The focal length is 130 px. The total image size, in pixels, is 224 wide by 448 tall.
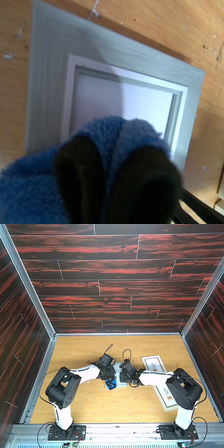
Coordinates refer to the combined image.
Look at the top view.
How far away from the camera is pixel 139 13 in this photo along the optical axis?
10.0 centimetres

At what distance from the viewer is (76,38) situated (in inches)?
2.99

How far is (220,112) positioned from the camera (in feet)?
0.64

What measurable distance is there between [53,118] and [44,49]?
0.04m

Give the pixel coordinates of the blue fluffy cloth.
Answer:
[32,184]

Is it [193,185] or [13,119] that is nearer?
[13,119]

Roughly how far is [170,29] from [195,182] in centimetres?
20.5

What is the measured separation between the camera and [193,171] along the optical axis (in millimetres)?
190

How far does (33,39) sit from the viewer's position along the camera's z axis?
67 mm

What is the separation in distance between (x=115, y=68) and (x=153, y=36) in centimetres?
4.9

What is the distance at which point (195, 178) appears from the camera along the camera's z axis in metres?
0.20

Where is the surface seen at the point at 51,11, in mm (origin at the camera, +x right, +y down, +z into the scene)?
(-34, -52, 68)

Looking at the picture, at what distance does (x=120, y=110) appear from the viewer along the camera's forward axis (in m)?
0.10

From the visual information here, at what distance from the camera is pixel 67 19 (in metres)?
0.07

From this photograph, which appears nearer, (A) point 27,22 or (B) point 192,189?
(A) point 27,22

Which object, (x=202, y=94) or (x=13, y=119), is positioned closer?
(x=13, y=119)

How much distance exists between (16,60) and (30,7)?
28 mm

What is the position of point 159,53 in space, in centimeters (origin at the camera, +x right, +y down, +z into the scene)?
(4.0, -4.6, 10.8)
